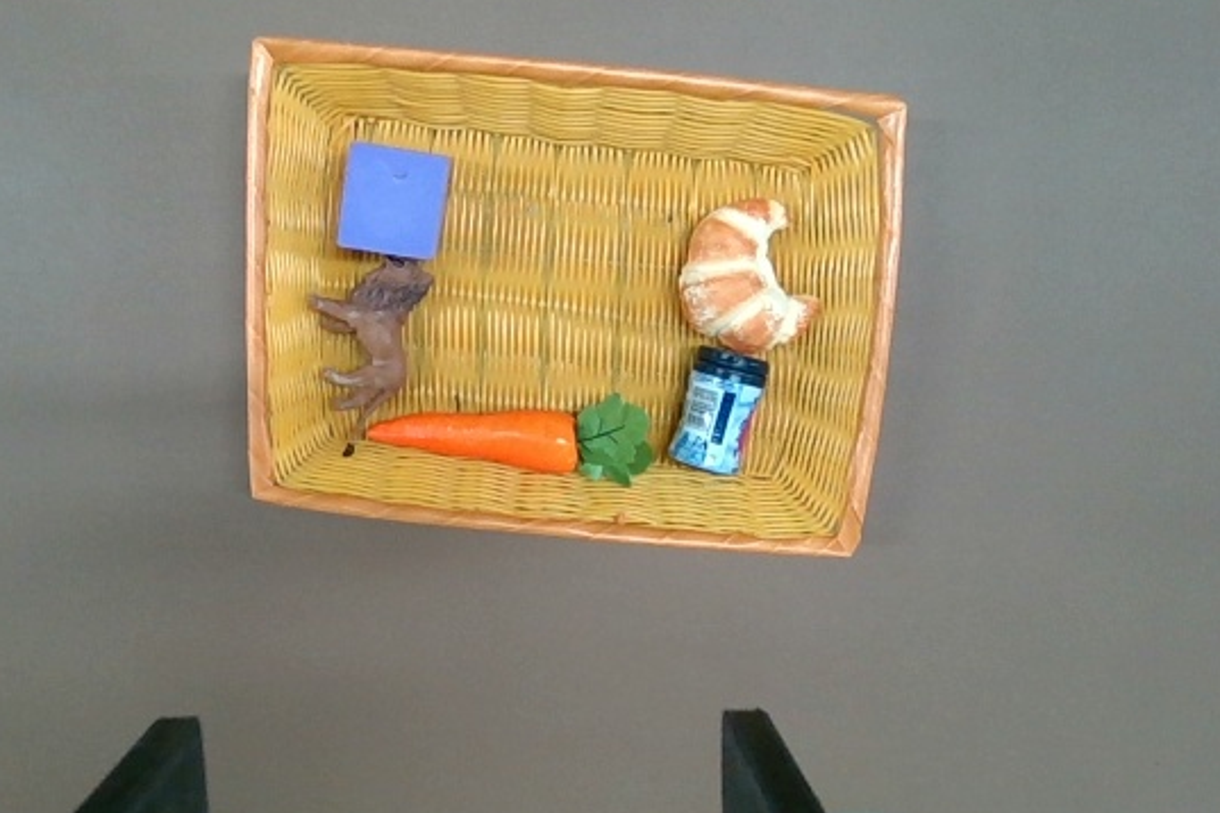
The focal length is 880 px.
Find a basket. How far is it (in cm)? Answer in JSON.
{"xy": [589, 164], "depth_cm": 57.9}
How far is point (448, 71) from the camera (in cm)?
51.5
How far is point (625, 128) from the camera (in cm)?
55.4
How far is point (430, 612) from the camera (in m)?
0.63
